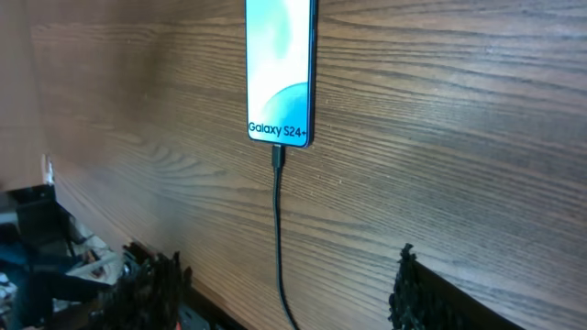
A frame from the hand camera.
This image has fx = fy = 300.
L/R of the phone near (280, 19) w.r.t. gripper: left
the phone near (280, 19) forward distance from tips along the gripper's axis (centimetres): 21.6
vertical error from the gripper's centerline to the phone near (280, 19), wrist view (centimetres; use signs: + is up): +7.8
